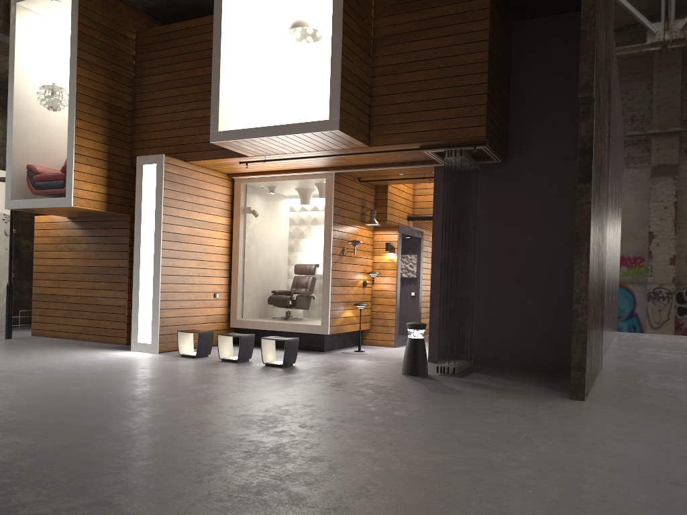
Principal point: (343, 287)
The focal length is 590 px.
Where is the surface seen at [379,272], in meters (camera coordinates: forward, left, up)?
(11.31, -0.68, 0.28)

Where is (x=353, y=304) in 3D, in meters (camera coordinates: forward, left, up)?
(10.29, -0.18, -0.30)

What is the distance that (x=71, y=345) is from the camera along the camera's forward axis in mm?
9869

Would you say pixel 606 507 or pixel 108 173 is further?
pixel 108 173

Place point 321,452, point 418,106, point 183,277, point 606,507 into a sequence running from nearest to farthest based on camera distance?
point 606,507 < point 321,452 < point 418,106 < point 183,277

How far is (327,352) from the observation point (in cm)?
1008

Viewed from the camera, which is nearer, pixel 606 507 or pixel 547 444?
pixel 606 507

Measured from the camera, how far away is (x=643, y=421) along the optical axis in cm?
544

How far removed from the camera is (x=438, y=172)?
361 inches

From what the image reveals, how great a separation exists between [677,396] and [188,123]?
7.94m

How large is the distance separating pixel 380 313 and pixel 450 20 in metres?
5.41

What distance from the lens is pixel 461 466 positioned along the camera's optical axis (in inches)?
153

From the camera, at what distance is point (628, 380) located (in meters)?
7.96

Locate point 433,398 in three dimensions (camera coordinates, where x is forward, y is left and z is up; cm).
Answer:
(622, -95, -117)

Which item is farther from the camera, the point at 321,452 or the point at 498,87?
the point at 498,87

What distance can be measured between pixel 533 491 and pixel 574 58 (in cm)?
687

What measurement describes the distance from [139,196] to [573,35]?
22.5 ft

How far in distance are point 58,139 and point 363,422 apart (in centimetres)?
843

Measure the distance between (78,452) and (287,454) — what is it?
4.53 ft

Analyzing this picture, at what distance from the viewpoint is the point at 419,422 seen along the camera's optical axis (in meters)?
5.13

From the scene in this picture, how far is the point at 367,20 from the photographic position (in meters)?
8.00

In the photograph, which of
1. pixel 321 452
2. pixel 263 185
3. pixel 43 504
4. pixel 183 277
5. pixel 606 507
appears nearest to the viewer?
pixel 43 504

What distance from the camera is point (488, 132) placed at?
7.59 metres
